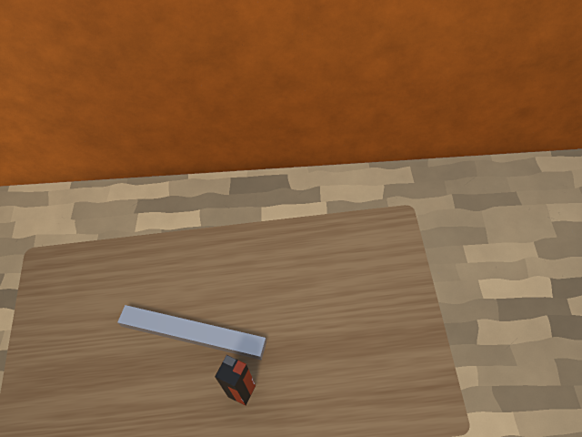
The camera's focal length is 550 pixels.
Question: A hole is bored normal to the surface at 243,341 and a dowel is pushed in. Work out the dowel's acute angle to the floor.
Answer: 90 deg

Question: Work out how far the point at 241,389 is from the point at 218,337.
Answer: 8.7 centimeters

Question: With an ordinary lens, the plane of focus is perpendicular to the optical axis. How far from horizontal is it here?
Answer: 31 deg

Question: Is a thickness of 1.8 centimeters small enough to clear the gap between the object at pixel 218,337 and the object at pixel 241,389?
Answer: Yes

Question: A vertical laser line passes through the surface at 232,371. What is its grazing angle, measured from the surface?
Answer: 90 deg

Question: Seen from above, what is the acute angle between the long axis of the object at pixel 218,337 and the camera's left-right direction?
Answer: 14 deg

